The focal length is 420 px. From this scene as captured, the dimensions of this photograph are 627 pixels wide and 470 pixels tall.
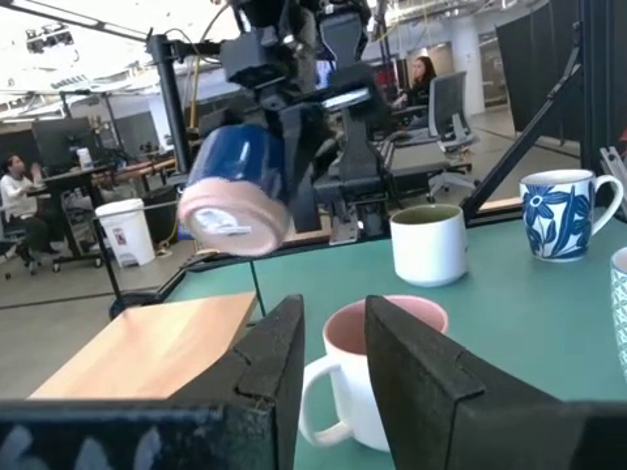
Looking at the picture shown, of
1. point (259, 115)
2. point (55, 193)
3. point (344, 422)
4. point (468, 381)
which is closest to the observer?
point (468, 381)

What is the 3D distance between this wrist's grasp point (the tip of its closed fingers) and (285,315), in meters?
0.021

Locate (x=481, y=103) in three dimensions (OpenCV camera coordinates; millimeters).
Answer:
(1818, -1425, 4661)

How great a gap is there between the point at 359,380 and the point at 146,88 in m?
5.497

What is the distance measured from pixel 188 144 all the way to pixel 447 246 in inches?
38.21

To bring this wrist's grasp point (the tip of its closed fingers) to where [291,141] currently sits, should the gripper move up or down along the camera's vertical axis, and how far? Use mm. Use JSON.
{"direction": "up", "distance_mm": 105}

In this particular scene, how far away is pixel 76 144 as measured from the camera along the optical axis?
460.6 centimetres

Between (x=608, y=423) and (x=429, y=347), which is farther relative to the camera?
(x=429, y=347)

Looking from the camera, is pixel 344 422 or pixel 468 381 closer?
pixel 468 381

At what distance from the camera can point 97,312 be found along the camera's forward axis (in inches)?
122.35

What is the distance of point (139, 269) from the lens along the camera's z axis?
398.3cm

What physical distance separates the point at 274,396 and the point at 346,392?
0.849 feet

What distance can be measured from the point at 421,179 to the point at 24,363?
2.678 metres

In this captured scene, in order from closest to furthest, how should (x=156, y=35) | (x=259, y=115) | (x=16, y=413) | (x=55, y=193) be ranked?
(x=16, y=413) → (x=259, y=115) → (x=156, y=35) → (x=55, y=193)

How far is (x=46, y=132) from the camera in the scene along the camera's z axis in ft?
14.240

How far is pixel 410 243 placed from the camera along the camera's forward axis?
562 mm

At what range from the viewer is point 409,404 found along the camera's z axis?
0.078m

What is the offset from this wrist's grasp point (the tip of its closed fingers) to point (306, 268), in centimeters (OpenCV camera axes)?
(-1.8, 3.6, 59.9)

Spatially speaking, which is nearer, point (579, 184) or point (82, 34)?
point (579, 184)

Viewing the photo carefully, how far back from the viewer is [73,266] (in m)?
4.446

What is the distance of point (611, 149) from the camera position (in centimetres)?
67.1

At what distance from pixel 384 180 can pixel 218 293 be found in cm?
33.3

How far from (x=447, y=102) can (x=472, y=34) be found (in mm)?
1438

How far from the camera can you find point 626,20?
2.161 ft

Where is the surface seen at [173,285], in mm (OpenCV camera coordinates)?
(-248, 89, 736)

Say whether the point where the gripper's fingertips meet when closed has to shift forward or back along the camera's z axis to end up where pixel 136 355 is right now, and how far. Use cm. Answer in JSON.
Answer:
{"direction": "forward", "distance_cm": 33.3}

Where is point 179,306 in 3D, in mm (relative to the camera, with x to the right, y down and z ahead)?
(-177, 94, 550)
